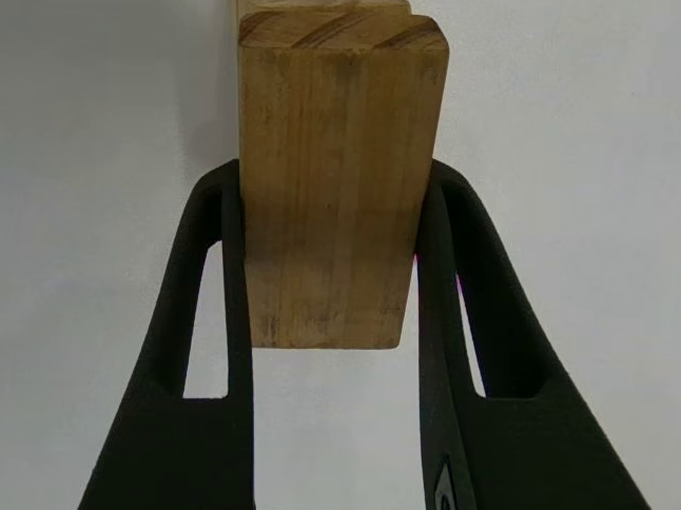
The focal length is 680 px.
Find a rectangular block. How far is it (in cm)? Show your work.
Position in the image: (333, 146)
Edge pixels: (239, 164), (431, 161)
Span in pixels = √((431 - 239)² + (164 - 161)²) = 192 px
True span ≈ 3.3 cm
Depth = focal length × true span / span in pixels = 680 × 3.3 / 192 = 11.7 cm
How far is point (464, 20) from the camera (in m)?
0.180
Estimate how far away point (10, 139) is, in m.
0.171
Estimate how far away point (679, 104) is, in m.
0.203
